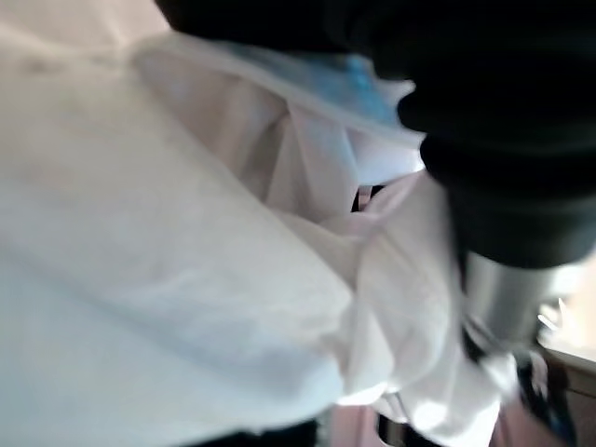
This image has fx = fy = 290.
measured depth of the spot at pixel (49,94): 0.094 m.
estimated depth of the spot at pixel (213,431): 0.096 m.
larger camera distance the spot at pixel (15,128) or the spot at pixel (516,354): The spot at pixel (516,354).
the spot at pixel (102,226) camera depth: 0.086 m.
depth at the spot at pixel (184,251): 0.092 m.
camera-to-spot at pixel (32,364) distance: 0.084 m.
